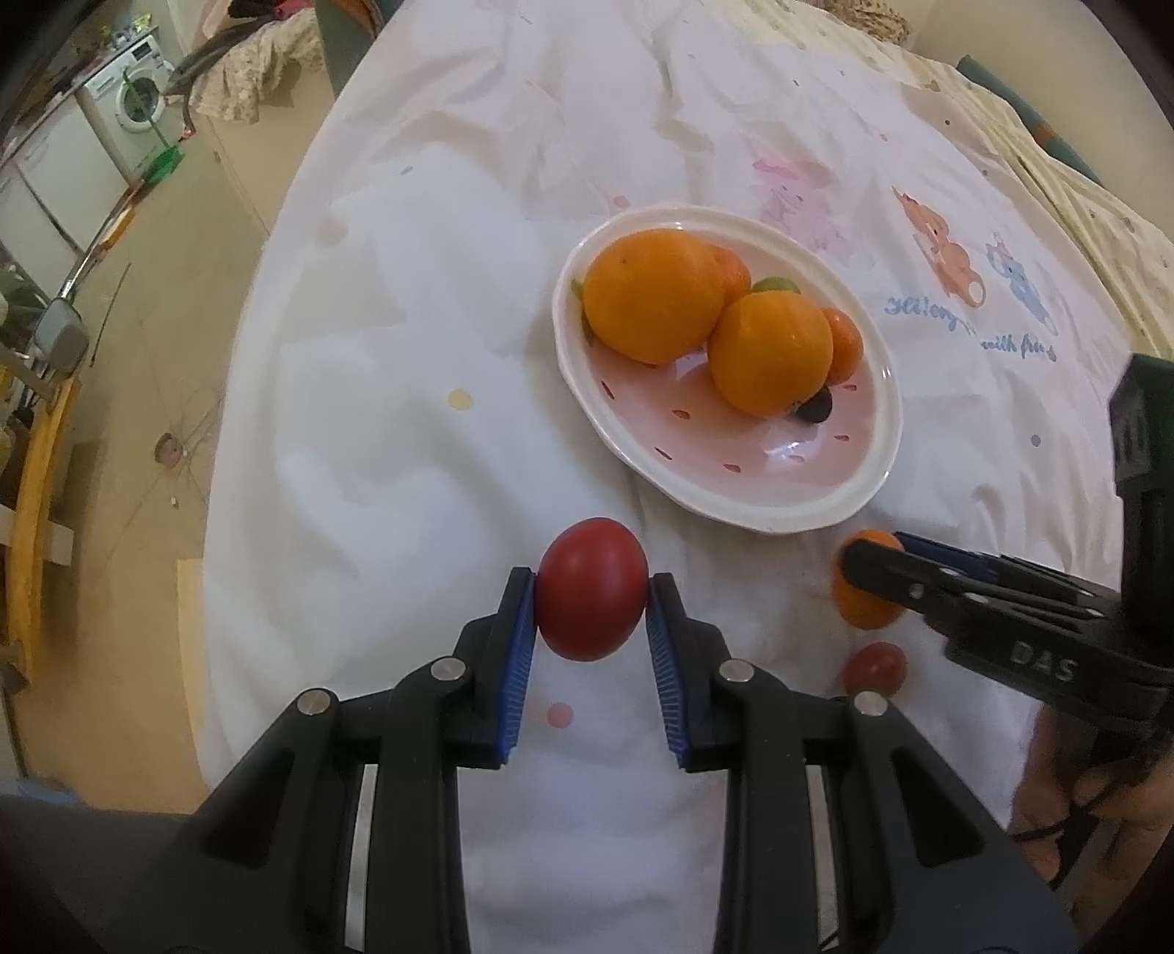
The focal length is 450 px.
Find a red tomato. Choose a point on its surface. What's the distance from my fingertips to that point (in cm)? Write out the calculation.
Where the fingertips would meet: pixel (588, 589), depth ≈ 13.1 cm
Red tomato: pixel (593, 574), depth ≈ 10.8 cm
Forward = object depth − fingertip depth = 10.8 − 13.1 = -2.3 cm
Right of the fingertips ≈ 0.1 cm
Down from the fingertips ≈ -1.0 cm
Straight-line distance = √(forward² + right² + down²) = √((-2.3)² + 0.1² + (-1.0)²) = 2.5 cm
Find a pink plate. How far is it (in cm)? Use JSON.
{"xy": [780, 475], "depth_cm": 21.0}
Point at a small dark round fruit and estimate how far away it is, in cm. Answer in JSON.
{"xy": [821, 415], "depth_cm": 22.0}
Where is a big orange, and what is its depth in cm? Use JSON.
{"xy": [654, 293], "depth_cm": 17.6}
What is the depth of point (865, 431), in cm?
21.5
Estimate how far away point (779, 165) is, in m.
0.30
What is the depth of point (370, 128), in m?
0.22
